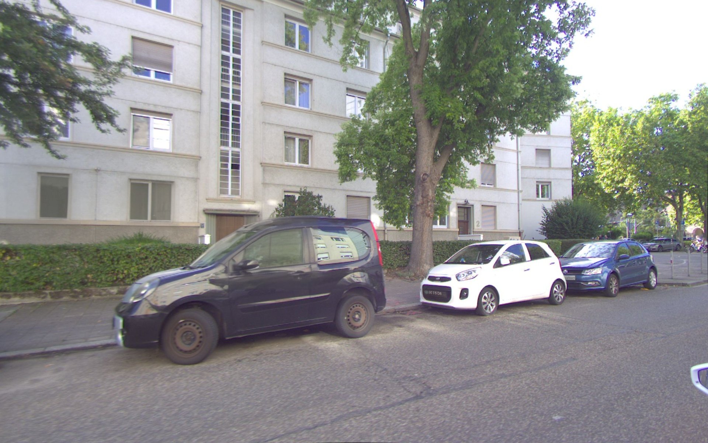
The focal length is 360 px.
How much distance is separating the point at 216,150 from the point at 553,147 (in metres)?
31.6

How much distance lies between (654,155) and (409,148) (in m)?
37.5

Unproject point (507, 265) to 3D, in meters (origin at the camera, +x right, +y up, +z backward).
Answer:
(3.16, -0.84, -7.60)

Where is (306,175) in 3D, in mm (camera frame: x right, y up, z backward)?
(-2693, 2476, -19410)

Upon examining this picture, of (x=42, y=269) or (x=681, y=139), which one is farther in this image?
(x=681, y=139)

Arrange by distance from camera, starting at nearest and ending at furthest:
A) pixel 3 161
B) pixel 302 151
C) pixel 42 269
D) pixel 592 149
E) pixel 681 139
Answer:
pixel 42 269 → pixel 3 161 → pixel 302 151 → pixel 681 139 → pixel 592 149

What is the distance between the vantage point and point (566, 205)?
1010 inches

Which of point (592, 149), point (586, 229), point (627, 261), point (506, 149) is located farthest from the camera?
point (592, 149)

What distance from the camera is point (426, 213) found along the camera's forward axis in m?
12.5

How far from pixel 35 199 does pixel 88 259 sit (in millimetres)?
8179

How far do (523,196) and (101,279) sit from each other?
3399 centimetres

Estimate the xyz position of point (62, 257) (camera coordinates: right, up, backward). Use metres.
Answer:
(-6.81, -0.73, -8.40)

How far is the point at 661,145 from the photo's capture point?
130 ft

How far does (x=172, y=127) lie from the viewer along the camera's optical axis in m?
16.2

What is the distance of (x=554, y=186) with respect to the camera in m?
35.2

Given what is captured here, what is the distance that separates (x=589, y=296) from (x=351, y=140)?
835cm

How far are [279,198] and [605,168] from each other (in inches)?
1581

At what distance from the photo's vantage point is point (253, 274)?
482cm

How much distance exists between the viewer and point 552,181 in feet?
115

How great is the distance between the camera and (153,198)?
16.0m

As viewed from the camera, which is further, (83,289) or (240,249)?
(83,289)

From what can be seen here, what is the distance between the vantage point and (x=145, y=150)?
1567cm
